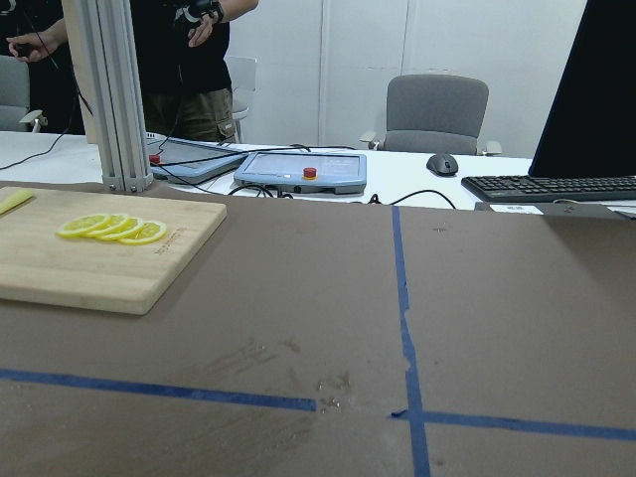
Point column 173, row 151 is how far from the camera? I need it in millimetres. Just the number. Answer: 1157
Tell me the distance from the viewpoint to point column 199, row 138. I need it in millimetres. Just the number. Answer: 1663
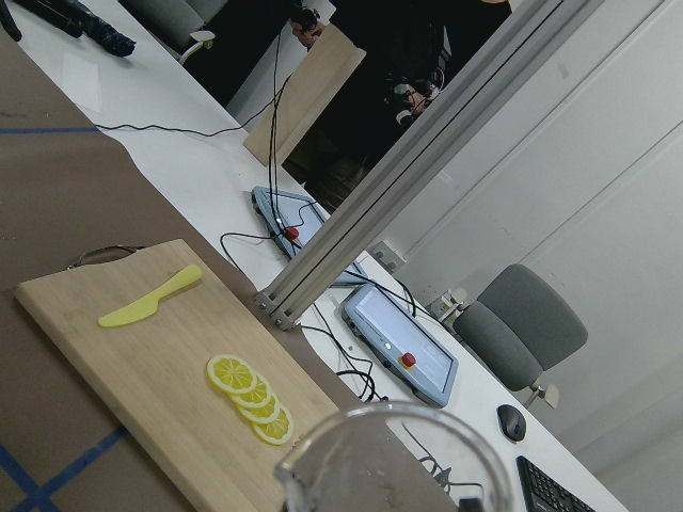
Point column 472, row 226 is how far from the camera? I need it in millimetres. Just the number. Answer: 2498
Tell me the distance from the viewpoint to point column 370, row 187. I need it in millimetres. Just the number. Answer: 611
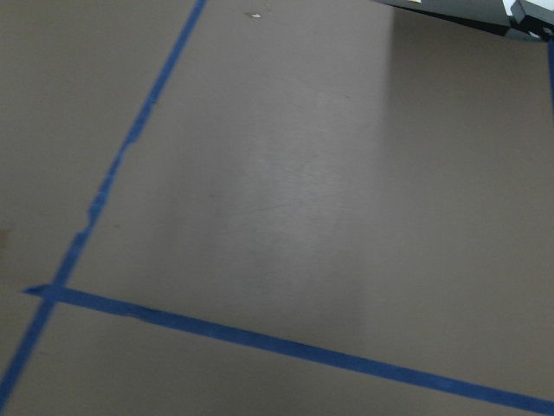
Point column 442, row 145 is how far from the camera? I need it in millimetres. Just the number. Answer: 382
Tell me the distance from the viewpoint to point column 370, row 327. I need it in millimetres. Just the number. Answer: 294
